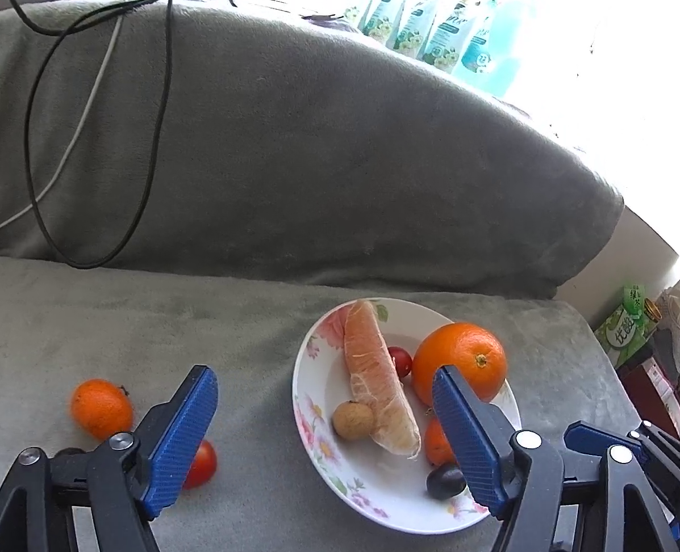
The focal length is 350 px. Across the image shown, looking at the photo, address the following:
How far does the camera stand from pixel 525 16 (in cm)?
43.4

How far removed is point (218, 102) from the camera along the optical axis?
190 mm

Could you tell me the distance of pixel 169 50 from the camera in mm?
151

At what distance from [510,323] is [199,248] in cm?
33.8

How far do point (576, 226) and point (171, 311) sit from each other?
459 mm

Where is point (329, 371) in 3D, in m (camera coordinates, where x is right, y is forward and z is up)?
(-0.007, 0.222, -0.063)

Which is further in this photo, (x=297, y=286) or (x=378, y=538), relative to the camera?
(x=297, y=286)

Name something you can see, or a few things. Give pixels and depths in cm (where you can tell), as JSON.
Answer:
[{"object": "cherry tomato", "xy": [401, 360]}, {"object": "grey sofa seat", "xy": [48, 320], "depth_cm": 17.6}]

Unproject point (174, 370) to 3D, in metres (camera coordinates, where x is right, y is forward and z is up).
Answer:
(-0.105, 0.198, -0.060)

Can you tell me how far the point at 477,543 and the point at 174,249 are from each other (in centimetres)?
32.0

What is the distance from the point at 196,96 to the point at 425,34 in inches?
21.14

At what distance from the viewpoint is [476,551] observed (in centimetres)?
16.8

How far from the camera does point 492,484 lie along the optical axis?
6.4cm

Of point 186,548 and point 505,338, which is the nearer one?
point 186,548

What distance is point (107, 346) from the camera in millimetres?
187

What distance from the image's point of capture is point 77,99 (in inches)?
5.98

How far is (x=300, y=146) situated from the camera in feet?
0.754
